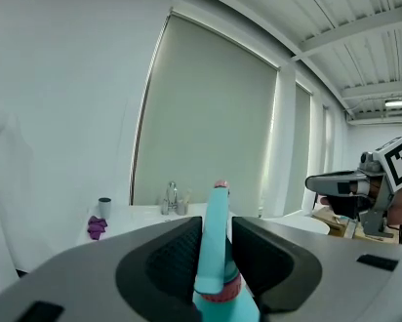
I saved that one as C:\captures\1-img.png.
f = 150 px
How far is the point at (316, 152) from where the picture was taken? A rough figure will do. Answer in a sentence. The point at (316, 152) has a depth from the camera of 1.9 m.
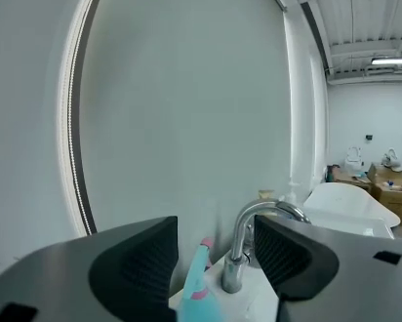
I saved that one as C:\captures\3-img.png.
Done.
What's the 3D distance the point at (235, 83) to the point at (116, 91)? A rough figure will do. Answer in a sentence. The point at (116, 91) lies at a distance from the point at (235, 83) of about 0.5 m.
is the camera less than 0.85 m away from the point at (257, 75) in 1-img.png No.
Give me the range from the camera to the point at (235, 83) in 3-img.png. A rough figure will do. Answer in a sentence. The camera is separated from the point at (235, 83) in 3-img.png by 0.6 m.
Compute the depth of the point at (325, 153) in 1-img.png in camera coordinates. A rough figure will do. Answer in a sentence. The distance from the camera to the point at (325, 153) in 1-img.png is 2.2 m.
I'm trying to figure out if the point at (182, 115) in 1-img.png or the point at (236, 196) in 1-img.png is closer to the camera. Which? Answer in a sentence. Depth-wise, of the point at (182, 115) in 1-img.png and the point at (236, 196) in 1-img.png, the nearer is the point at (182, 115) in 1-img.png.
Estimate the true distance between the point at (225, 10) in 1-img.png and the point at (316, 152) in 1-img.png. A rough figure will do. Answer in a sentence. The distance separating the point at (225, 10) in 1-img.png and the point at (316, 152) in 1-img.png is roughly 2.3 m.
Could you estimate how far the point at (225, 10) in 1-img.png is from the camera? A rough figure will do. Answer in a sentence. The point at (225, 10) in 1-img.png is at a depth of 1.0 m.
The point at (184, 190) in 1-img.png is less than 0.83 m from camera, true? No.
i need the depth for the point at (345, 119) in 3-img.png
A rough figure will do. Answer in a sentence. From the lens, the point at (345, 119) in 3-img.png is about 2.6 m away.
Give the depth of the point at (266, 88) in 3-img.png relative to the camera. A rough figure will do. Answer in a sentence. The distance from the camera to the point at (266, 88) in 3-img.png is 0.8 m.
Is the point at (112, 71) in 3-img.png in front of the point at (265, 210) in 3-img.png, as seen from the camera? No.
